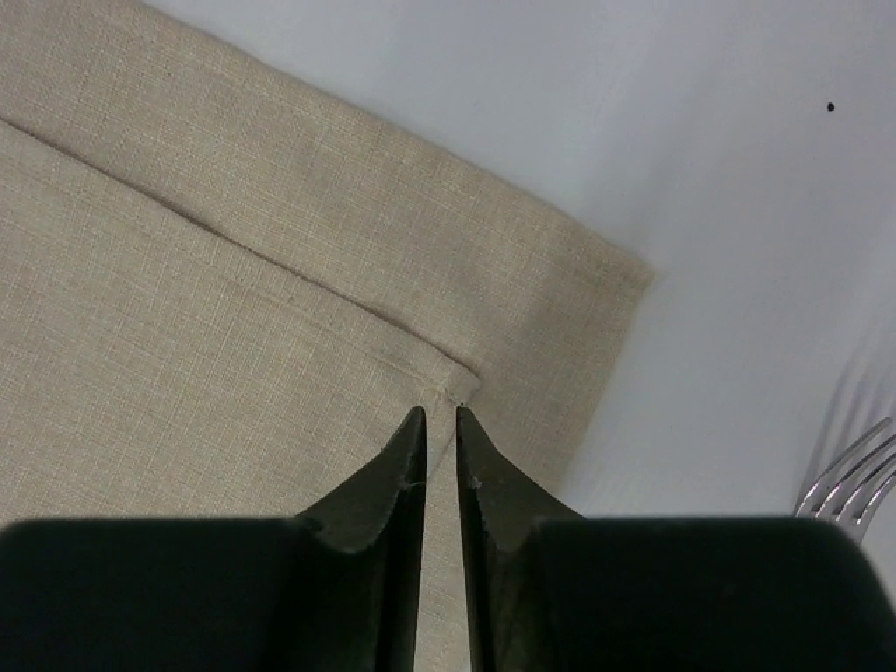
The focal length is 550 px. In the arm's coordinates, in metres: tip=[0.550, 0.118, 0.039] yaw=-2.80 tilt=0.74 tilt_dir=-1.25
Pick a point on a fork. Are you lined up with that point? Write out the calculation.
Fork: at (847, 493)
Going straight down, the gripper lands at: (436, 392)
Gap right in the picture ≈ 0.136 m
Gap up in the picture ≈ -0.035 m
Picture right, in the arm's axes = (cos(yaw), sin(yaw)) = (cos(-2.80), sin(-2.80)) = (-0.942, -0.335)
Picture up, in the arm's axes = (-sin(yaw), cos(yaw)) = (0.335, -0.942)
Move = gap right · picture right + gap up · picture up = 0.136 · (-0.942, -0.335) + (-0.035) · (0.335, -0.942) = (-0.140, -0.013) m
New position = tip + move = (0.550, 0.118) + (-0.140, -0.013) = (0.410, 0.105) m
Distance to move = √((-0.140)² + (-0.013)²) = 0.141 m
Lined up (within 0.02 m)? 0.141 ≥ 0.02, so no
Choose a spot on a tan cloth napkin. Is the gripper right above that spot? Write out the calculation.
Tan cloth napkin: at (247, 269)
Going straight down, the gripper lands at: (436, 392)
Gap right in the picture ≈ -0.058 m
Gap up in the picture ≈ 0.040 m
Picture right, in the arm's axes = (cos(yaw), sin(yaw)) = (cos(-2.80), sin(-2.80)) = (-0.942, -0.335)
Picture up, in the arm's axes = (-sin(yaw), cos(yaw)) = (0.335, -0.942)
Move = gap right · picture right + gap up · picture up = -0.058 · (-0.942, -0.335) + 0.040 · (0.335, -0.942) = (0.068, -0.018) m
New position = tip + move = (0.550, 0.118) + (0.068, -0.018) = (0.618, 0.100) m
Distance to move = √(0.068² + (-0.018)²) = 0.070 m
Lined up (within 0.02 m)? 0.070 ≥ 0.02, so no
